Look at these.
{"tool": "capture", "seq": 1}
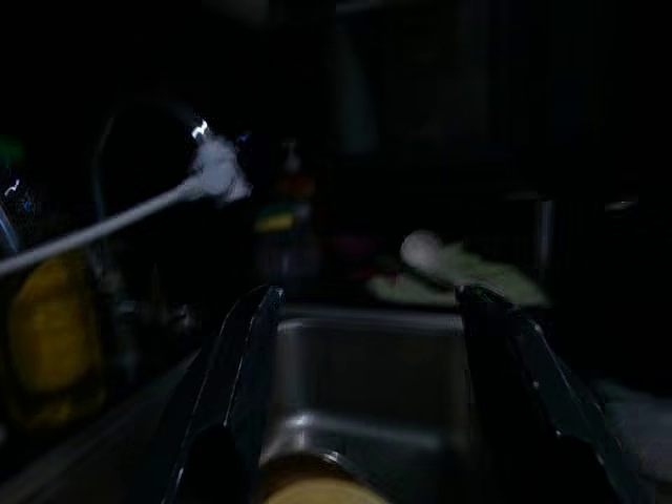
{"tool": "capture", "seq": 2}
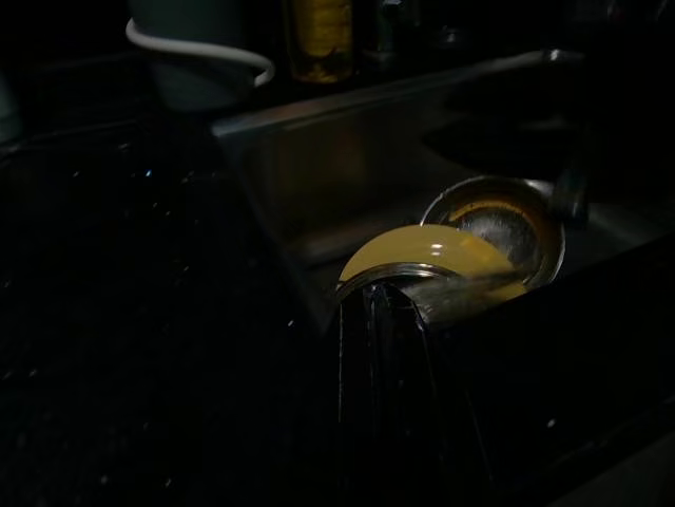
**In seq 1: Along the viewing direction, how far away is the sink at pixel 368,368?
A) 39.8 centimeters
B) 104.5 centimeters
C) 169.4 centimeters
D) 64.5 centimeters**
D

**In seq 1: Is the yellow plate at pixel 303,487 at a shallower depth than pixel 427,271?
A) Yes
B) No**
A

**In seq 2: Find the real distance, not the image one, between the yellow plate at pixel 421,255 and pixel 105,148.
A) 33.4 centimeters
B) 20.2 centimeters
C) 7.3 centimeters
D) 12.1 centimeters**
A

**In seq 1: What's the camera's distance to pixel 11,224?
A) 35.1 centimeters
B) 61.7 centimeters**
A

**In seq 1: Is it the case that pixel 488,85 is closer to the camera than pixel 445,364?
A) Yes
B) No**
B

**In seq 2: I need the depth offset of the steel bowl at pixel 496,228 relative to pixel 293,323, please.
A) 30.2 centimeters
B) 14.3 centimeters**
A

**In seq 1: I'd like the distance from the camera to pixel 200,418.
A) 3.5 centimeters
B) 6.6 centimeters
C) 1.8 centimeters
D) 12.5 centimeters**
B

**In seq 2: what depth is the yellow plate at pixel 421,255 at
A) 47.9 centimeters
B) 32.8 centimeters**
A

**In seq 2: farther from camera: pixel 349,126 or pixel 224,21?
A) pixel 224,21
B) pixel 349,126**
B

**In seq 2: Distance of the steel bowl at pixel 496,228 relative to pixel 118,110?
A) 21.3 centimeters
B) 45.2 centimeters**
B

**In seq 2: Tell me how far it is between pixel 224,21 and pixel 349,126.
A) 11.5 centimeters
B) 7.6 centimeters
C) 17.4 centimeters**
C

